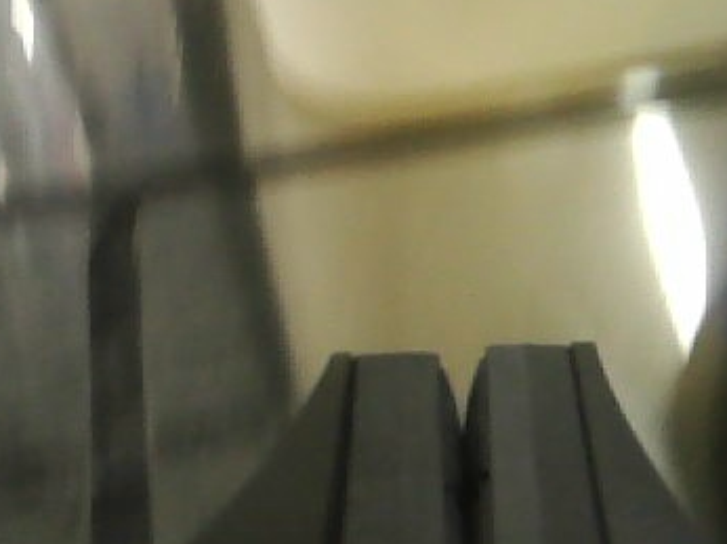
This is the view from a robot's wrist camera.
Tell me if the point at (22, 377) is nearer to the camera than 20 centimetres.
Nope
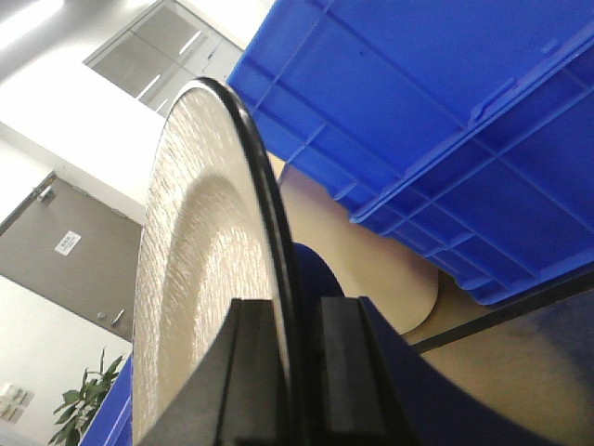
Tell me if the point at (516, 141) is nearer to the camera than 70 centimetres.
Yep
